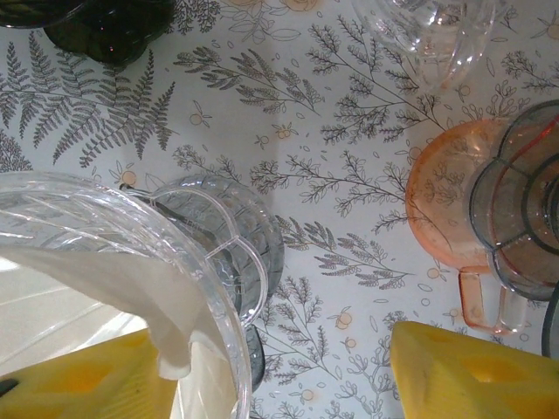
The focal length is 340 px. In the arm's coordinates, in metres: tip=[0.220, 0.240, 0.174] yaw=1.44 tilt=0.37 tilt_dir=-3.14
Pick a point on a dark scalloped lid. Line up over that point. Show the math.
Dark scalloped lid: pixel (524, 201)
Spot straight below the gripper: (295, 242)
Gap right in the image ≈ 0.106 m
Gap up in the image ≈ 0.033 m
Image right, in the arm's axes = (cos(yaw), sin(yaw)) = (cos(1.44), sin(1.44)) = (0.130, 0.991)
Image up, in the arm's axes = (-sin(yaw), cos(yaw)) = (-0.991, 0.130)
Move = gap right × image right + gap up × image up = 0.106 × (0.130, 0.991) + 0.033 × (-0.991, 0.130) = (-0.019, 0.109) m
Goal = tip + move = (0.220, 0.240) + (-0.019, 0.109) = (0.201, 0.349) m
Distance to move = √((-0.019)² + 0.109²) = 0.111 m
Lined up to begin with (within 0.02 m)? 0.111 ≥ 0.02, so no
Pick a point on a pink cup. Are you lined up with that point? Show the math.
Pink cup: pixel (445, 209)
Spot straight below the gripper: (295, 242)
Gap right in the image ≈ 0.109 m
Gap up in the image ≈ 0.023 m
Image right, in the arm's axes = (cos(yaw), sin(yaw)) = (cos(1.44), sin(1.44)) = (0.130, 0.991)
Image up, in the arm's axes = (-sin(yaw), cos(yaw)) = (-0.991, 0.130)
Move = gap right × image right + gap up × image up = 0.109 × (0.130, 0.991) + 0.023 × (-0.991, 0.130) = (-0.009, 0.111) m
Goal = tip + move = (0.220, 0.240) + (-0.009, 0.111) = (0.211, 0.351) m
Distance to move = √((-0.009)² + 0.111²) = 0.111 m
Lined up (within 0.02 m)? 0.111 ≥ 0.02, so no
